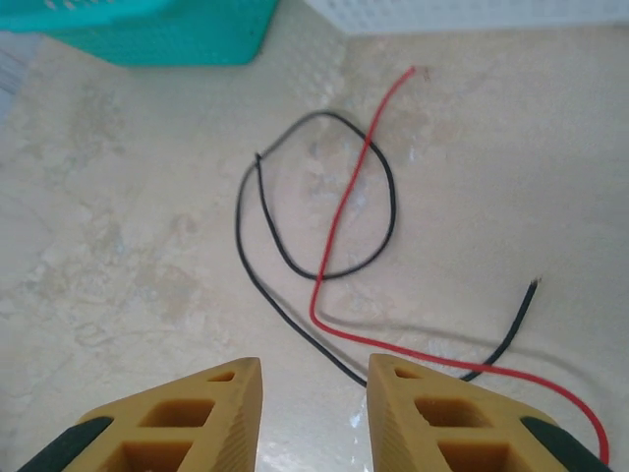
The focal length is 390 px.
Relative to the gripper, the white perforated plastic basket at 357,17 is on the right.
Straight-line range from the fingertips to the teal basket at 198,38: 10.8 in.
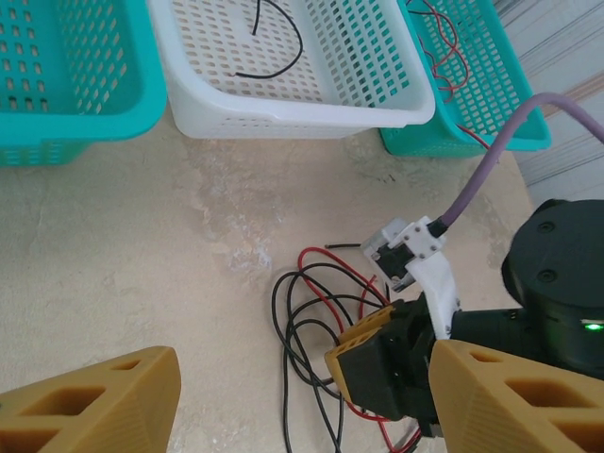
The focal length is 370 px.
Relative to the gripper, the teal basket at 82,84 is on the left.
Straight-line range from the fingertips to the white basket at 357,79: 14.8 in.
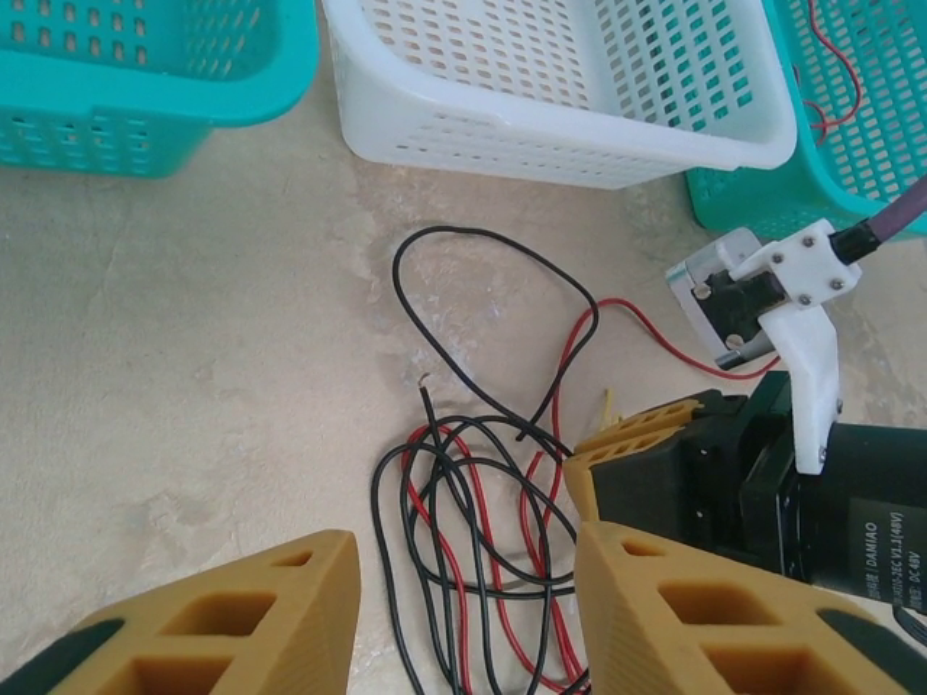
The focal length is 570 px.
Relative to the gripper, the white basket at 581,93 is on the right.
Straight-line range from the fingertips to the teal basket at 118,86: 5.8 in.
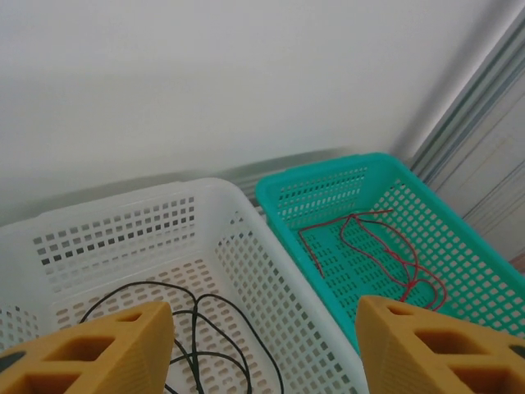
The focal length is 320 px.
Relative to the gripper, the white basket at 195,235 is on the left.
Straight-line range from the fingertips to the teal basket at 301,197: 14.6 in.
